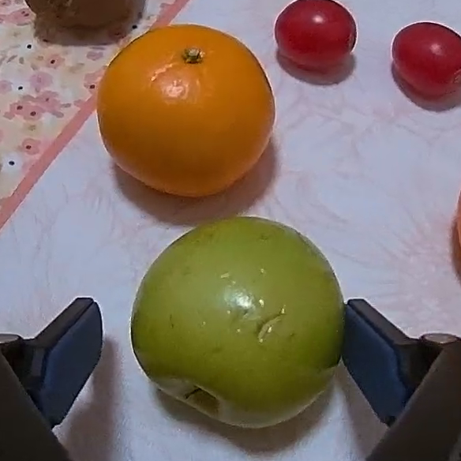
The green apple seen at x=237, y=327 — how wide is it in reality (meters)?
0.05
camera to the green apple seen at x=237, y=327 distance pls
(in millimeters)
123
